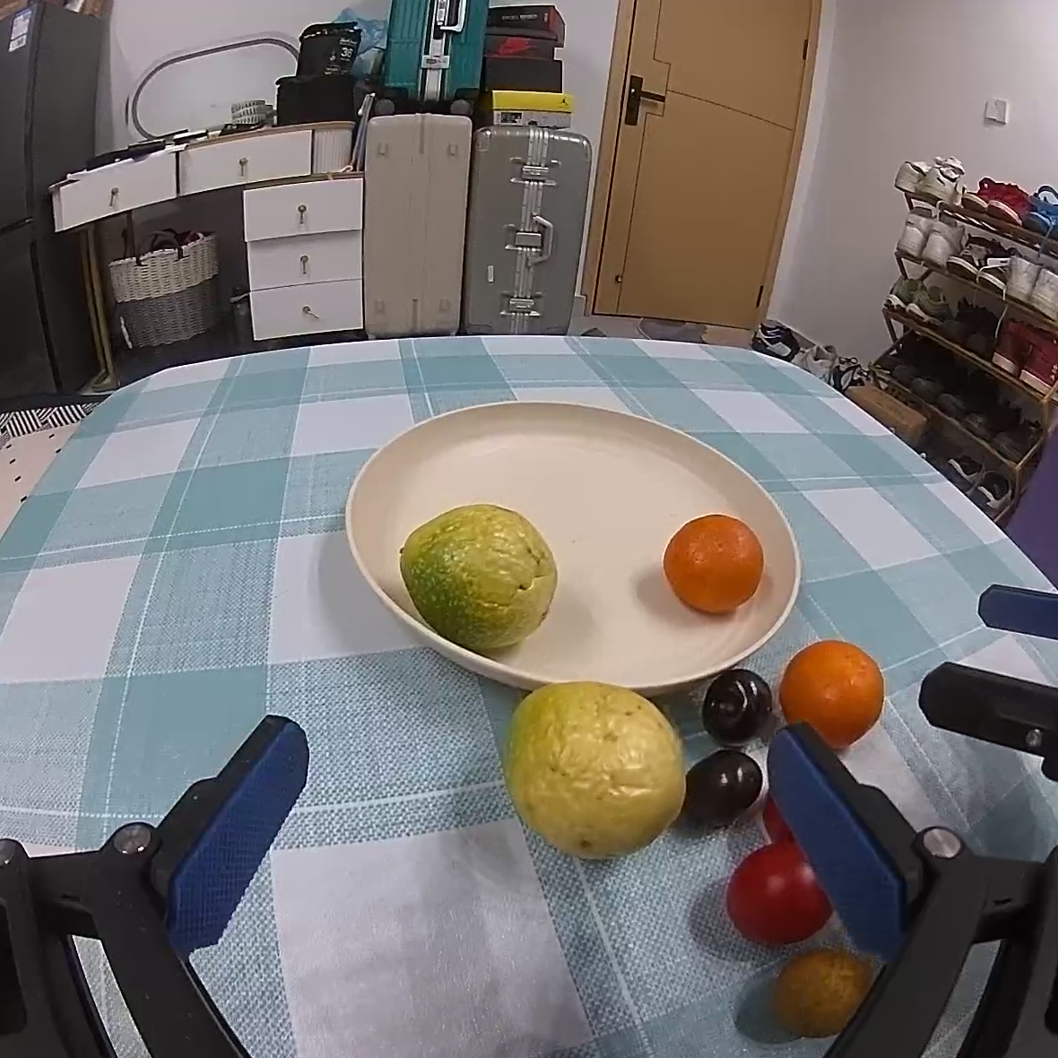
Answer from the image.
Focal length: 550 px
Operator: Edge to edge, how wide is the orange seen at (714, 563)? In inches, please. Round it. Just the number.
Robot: 2
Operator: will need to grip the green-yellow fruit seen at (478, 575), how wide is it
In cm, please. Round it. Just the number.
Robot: 6
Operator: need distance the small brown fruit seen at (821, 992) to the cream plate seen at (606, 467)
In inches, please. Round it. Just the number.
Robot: 12
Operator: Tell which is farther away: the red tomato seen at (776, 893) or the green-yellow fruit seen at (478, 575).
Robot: green-yellow fruit
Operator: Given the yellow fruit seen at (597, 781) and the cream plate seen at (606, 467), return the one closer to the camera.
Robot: yellow fruit
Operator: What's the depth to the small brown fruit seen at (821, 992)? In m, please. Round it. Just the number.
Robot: 0.11
